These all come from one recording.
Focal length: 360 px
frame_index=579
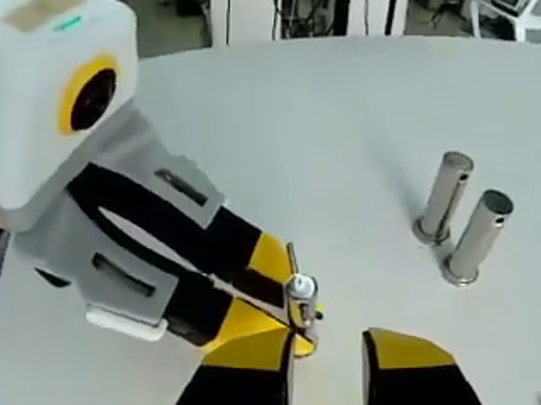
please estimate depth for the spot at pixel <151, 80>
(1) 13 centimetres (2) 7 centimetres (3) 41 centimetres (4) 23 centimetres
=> (3) 41 centimetres
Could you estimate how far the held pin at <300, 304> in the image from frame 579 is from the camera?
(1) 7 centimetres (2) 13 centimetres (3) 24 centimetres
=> (2) 13 centimetres
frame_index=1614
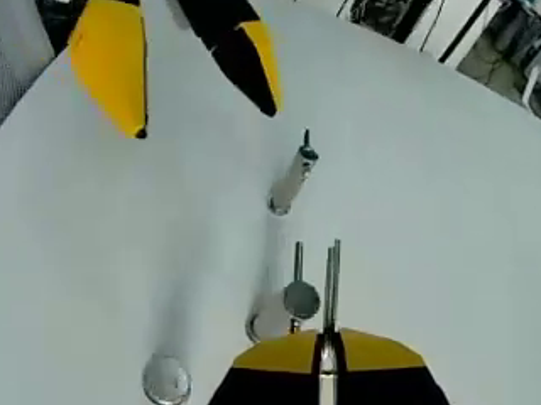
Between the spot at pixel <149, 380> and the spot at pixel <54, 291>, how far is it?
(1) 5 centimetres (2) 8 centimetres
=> (2) 8 centimetres
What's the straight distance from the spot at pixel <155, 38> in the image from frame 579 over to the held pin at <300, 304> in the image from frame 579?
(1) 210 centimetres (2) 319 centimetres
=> (2) 319 centimetres
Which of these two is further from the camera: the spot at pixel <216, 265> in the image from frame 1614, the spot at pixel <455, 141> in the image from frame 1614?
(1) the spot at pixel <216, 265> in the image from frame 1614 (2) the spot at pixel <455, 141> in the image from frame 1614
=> (2) the spot at pixel <455, 141> in the image from frame 1614
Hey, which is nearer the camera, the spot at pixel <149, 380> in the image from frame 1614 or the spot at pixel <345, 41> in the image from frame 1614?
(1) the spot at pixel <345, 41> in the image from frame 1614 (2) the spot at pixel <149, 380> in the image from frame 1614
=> (2) the spot at pixel <149, 380> in the image from frame 1614
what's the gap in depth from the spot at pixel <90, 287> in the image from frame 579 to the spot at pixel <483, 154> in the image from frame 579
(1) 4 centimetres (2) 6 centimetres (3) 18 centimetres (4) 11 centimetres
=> (3) 18 centimetres
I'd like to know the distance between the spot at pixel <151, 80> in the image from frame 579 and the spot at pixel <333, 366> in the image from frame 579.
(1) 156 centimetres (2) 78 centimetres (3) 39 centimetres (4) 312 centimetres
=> (3) 39 centimetres
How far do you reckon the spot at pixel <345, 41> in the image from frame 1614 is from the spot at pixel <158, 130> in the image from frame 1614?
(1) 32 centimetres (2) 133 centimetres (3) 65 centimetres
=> (1) 32 centimetres
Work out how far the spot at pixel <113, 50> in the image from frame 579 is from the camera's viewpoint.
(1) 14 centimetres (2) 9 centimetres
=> (2) 9 centimetres
